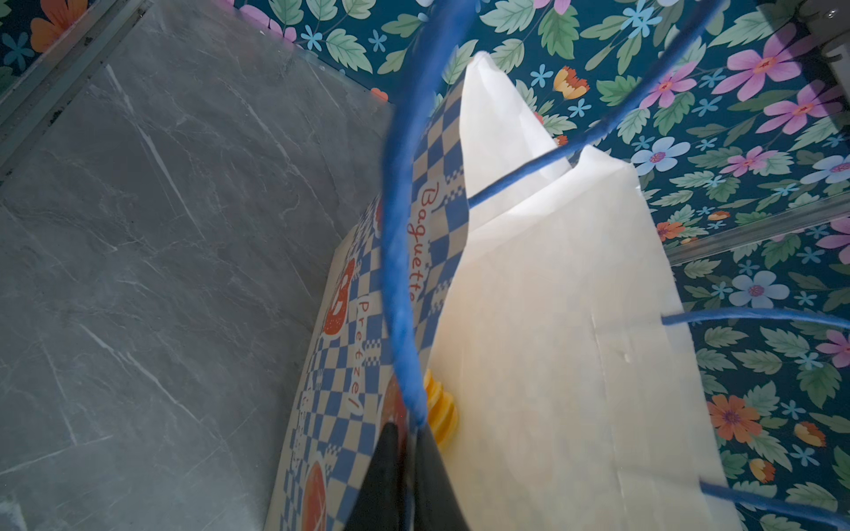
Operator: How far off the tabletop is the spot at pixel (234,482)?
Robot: ~0.0 centimeters
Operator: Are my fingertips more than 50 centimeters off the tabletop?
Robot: no
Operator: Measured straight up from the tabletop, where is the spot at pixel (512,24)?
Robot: ~18.3 centimeters
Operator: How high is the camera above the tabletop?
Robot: ~34.3 centimeters
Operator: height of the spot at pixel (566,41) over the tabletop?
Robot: ~20.8 centimeters
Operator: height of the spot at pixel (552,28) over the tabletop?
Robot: ~20.8 centimeters
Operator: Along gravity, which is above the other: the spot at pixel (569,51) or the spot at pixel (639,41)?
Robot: the spot at pixel (639,41)
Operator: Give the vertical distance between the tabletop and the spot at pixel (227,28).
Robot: ~0.0 centimeters
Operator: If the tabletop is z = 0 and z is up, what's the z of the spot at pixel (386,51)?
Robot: ~5.8 centimeters
